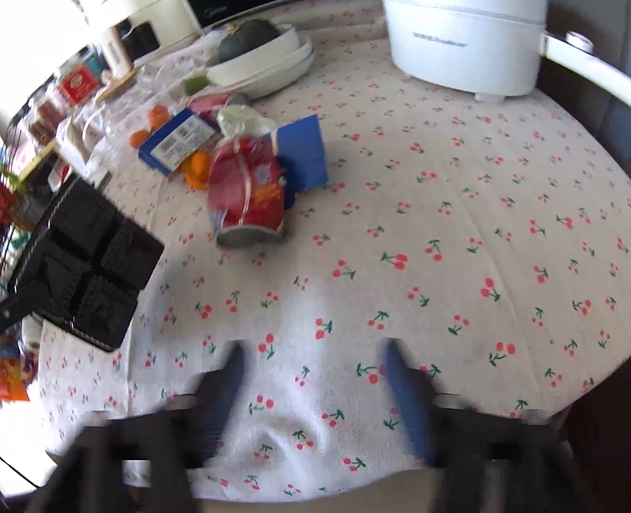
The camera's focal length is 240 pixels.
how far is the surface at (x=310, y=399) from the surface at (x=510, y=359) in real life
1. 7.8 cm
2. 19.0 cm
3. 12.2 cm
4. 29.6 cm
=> 3
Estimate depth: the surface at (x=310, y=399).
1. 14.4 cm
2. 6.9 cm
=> 1
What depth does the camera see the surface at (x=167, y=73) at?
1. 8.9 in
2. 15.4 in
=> 2
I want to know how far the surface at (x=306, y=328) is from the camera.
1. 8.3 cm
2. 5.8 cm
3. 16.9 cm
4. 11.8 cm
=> 3
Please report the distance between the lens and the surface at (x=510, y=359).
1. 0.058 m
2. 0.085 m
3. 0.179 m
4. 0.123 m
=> 4
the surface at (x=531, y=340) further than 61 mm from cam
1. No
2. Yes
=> 2
